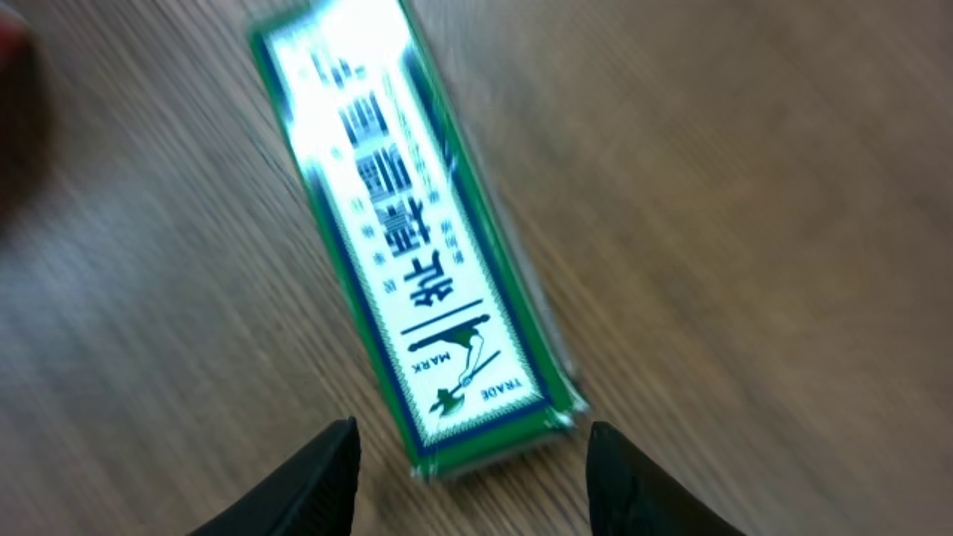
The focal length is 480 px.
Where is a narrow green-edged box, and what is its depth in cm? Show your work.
Position in the image: (441, 289)
Edges: (334, 260), (492, 196)
Size in the image = √((492 − 334)² + (260 − 196)²) = 170 px
Actual size ≈ 3.3 cm
Depth = focal length × actual size ÷ size in the image = 480 × 3.3 ÷ 170 = 9.3 cm
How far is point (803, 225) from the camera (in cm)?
11.4
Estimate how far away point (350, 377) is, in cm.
11.4
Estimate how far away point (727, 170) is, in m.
0.116
